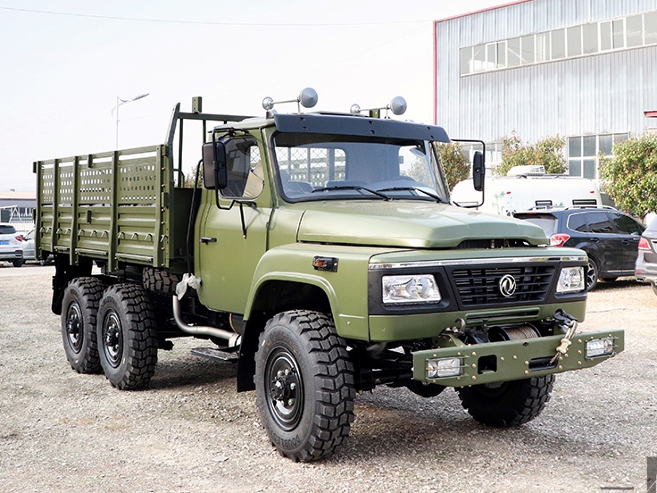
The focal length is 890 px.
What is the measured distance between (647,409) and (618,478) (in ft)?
6.67

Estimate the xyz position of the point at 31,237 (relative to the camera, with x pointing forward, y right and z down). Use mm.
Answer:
(30790, -10298, -325)

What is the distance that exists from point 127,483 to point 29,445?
125 centimetres

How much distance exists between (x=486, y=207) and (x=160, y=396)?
14.2 m

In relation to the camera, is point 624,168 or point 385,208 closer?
point 385,208

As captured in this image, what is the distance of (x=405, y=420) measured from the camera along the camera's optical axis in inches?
271

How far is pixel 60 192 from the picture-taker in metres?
9.61

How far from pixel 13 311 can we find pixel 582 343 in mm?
11682

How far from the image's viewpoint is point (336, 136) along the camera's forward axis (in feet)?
22.1

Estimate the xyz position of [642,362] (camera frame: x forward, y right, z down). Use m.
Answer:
(9.48, 3.36, 1.24)

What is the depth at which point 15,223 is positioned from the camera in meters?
62.4

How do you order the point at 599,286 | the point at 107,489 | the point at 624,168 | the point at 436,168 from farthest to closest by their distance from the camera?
the point at 624,168, the point at 599,286, the point at 436,168, the point at 107,489

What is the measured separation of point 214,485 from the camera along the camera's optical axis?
209 inches

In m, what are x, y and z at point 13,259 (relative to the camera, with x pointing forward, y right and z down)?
(29.53, -10.47, 0.43)

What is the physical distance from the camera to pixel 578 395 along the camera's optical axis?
7.80m

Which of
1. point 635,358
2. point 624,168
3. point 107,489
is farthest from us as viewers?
point 624,168

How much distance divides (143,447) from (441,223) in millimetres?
2599

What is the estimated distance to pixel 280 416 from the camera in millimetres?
5941

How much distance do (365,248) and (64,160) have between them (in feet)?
16.3

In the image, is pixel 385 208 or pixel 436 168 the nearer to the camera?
pixel 385 208

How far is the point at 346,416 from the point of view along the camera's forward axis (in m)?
5.57

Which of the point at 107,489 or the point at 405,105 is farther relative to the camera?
the point at 405,105

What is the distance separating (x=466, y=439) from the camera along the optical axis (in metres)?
6.32
